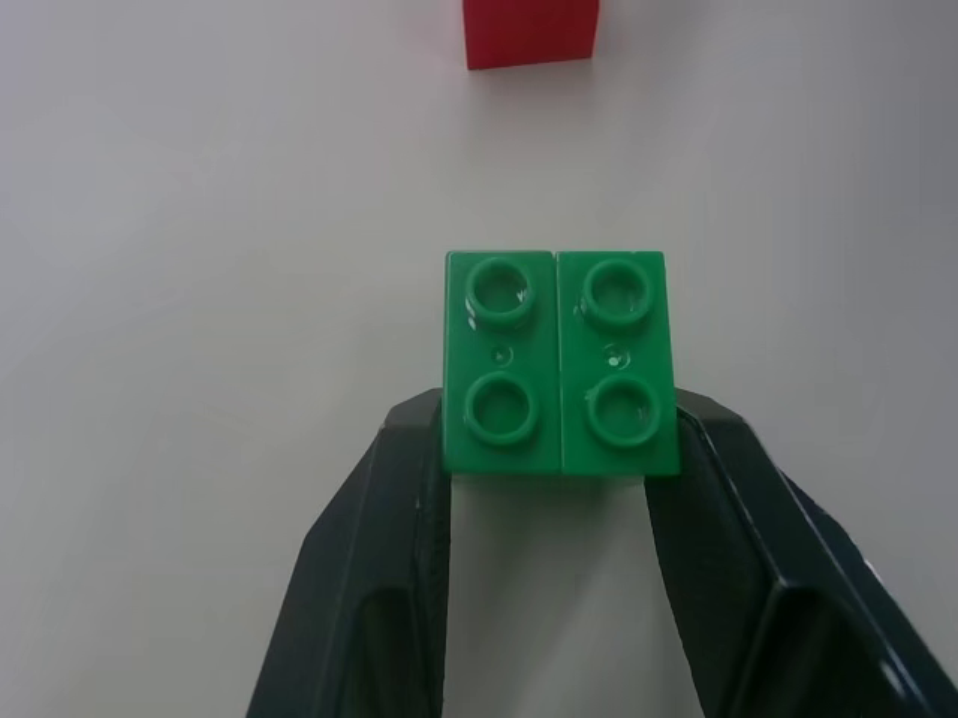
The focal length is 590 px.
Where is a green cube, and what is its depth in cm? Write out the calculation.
Position in the image: (500, 385)
Endpoints: (502, 253), (502, 473)
Apparent size = 473 − 253 = 220 px
True size ≈ 3.1 cm
Depth = focal length × true size ÷ apparent size = 590 × 3.1 ÷ 220 = 8.3 cm
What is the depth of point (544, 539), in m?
0.100
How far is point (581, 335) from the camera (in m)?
0.084
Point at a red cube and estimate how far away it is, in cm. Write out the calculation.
Position in the image: (506, 30)
Endpoints: (466, 34), (595, 34)
Apparent size = 595 − 466 = 129 px
True size ≈ 3.0 cm
Depth = focal length × true size ÷ apparent size = 590 × 3.0 ÷ 129 = 13.7 cm
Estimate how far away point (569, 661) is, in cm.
9.3
